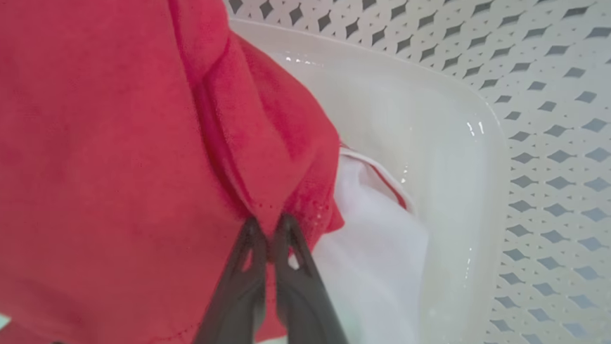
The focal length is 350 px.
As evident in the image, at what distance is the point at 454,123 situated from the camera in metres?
0.134

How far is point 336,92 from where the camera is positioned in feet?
0.435

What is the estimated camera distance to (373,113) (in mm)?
135

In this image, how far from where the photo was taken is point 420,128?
13.6cm

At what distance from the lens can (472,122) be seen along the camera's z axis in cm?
13.3

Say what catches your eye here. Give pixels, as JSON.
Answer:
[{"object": "basket", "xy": [571, 129]}, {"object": "red clothes", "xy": [8, 95]}]

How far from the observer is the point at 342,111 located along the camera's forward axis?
13.4 centimetres

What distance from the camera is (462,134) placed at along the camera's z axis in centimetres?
13.5
